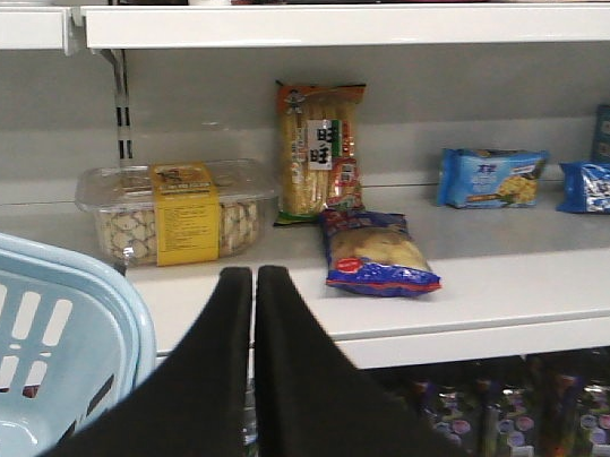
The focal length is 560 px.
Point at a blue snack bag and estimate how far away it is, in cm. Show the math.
Pixel: (591, 182)
Edges: (587, 211), (588, 161)
Apparent size = √((588 - 587)² + (211 - 161)²) = 50 px
Actual size ≈ 7.2 cm
Depth = focal length × actual size / apparent size = 560 × 7.2 / 50 = 80.6 cm
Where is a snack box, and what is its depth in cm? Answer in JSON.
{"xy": [118, 196], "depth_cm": 64.4}
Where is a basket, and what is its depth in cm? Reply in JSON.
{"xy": [23, 337], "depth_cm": 31.1}
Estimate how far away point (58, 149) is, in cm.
79.8
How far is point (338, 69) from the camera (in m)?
0.83
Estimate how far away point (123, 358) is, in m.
0.26
